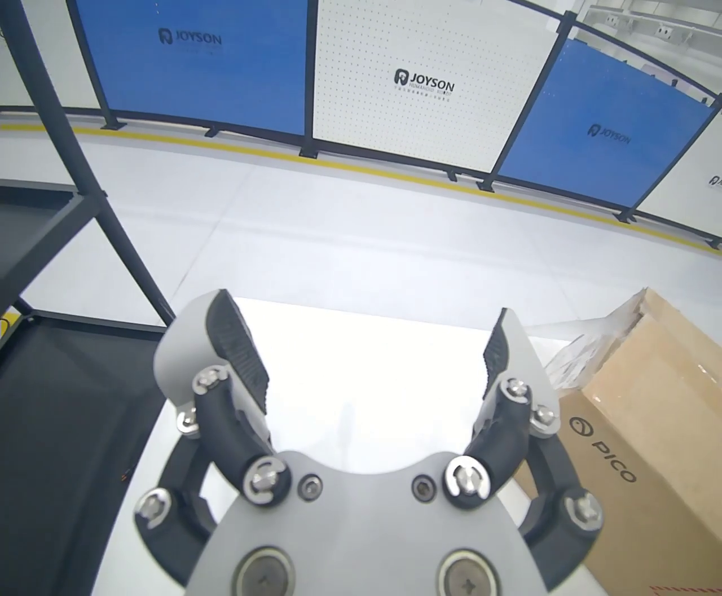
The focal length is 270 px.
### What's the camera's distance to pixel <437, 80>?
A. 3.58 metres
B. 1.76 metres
B

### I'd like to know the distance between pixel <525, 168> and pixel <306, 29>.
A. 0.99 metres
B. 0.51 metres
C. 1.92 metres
C

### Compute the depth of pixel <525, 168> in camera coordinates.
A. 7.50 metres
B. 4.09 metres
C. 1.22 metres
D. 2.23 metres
D

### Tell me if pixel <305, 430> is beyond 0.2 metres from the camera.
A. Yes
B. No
A

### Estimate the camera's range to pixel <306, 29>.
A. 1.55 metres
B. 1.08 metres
A

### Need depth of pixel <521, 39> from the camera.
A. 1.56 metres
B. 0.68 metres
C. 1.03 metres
A

